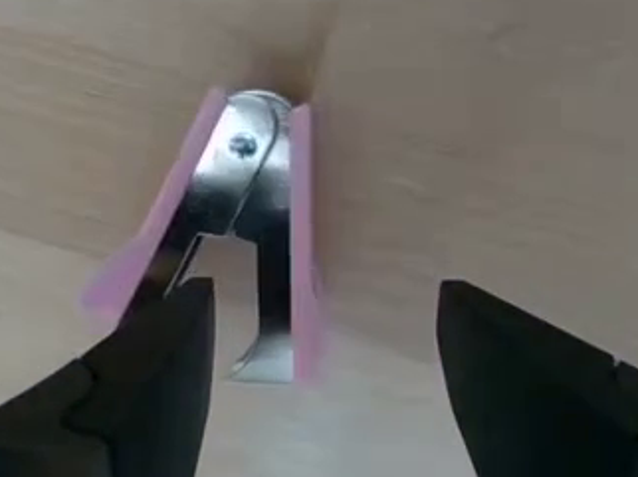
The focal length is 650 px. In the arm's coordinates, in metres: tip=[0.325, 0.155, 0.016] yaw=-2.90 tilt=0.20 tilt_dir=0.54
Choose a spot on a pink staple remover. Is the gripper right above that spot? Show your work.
Pink staple remover: at (234, 230)
Where the gripper would land: (351, 232)
Offset right in the picture ≈ -0.021 m
Offset up in the picture ≈ 0.006 m
Picture right, in the arm's axes = (cos(yaw), sin(yaw)) = (cos(-2.90), sin(-2.90)) = (-0.971, -0.239)
Picture up, in the arm's axes = (-sin(yaw), cos(yaw)) = (0.239, -0.971)
Move = offset right * picture right + offset up * picture up = -0.021 * (-0.971, -0.239) + 0.006 * (0.239, -0.971) = (0.022, -0.001) m
Target = tip + move = (0.325, 0.155) + (0.022, -0.001) = (0.347, 0.154) m
Length of the move = sqrt(0.022^2 + (-0.001)^2) = 0.022 m
Lined up (within 0.02 m)? 0.022 >= 0.02, so no
